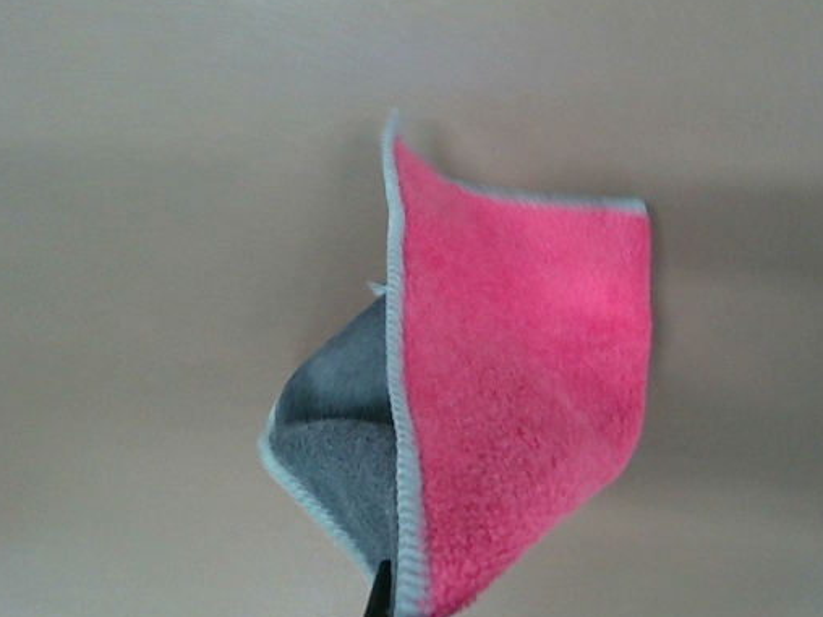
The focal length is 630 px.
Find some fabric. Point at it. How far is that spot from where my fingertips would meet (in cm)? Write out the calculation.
Where the fingertips would meet: pixel (413, 598), depth ≈ 16.4 cm
Fabric: pixel (473, 407), depth ≈ 16.4 cm
Forward = object depth - fingertip depth = 16.4 - 16.4 = 0.0 cm
Right of the fingertips ≈ 1.6 cm
Down from the fingertips ≈ -5.0 cm
Straight-line distance = sqrt(forward^2 + right^2 + down^2) = sqrt(0.0^2 + 1.6^2 + (-5.0)^2) = 5.2 cm
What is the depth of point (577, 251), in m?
0.243
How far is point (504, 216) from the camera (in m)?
0.239
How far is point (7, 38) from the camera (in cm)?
24.7
